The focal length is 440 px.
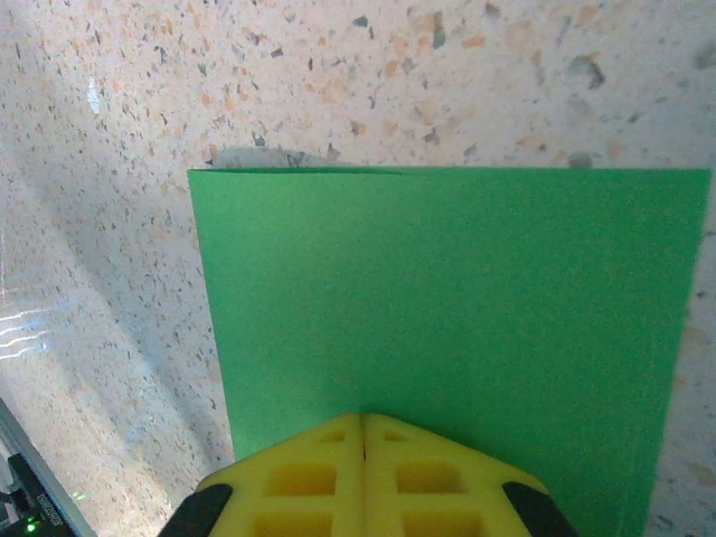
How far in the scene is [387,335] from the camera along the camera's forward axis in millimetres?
81

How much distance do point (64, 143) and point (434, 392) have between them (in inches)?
6.51

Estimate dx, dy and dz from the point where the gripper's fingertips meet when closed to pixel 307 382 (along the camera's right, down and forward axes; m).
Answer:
(-0.014, -0.009, 0.008)

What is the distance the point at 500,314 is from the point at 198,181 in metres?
0.079

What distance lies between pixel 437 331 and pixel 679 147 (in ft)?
0.137

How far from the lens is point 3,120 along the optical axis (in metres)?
0.202

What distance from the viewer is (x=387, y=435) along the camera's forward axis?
80mm

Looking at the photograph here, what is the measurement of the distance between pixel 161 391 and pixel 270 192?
0.350 ft

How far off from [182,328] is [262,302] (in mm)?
48

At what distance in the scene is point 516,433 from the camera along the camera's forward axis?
0.227 feet

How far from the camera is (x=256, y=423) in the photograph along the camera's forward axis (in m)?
0.120

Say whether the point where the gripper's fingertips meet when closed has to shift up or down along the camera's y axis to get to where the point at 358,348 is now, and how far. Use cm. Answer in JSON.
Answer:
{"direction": "up", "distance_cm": 2.0}

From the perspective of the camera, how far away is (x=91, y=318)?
0.628ft

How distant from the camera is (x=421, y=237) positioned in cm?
7.2

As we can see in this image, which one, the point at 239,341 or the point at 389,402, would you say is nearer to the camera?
the point at 389,402

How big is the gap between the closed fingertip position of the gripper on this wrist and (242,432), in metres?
0.050

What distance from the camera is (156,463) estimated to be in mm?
185

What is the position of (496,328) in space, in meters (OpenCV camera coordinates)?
(0.021, 0.008, 0.067)

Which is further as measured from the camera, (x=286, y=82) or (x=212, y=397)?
(x=212, y=397)

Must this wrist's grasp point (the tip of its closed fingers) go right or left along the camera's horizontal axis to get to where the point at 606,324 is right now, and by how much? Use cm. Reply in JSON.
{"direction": "right", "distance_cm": 3.1}

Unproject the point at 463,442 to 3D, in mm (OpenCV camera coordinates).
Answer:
(18, 30, 77)

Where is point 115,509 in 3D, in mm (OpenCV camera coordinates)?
(-140, 136, 249)

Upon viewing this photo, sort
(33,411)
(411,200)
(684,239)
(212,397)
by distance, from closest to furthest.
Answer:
(684,239) < (411,200) < (212,397) < (33,411)

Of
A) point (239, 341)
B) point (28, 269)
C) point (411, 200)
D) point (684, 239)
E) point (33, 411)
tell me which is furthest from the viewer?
point (33, 411)

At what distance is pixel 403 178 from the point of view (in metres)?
0.071

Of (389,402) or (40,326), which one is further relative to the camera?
(40,326)
